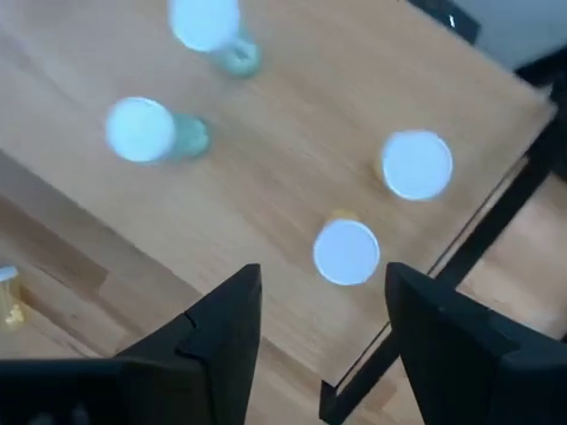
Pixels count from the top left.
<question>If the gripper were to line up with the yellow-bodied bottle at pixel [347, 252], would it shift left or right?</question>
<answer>right</answer>
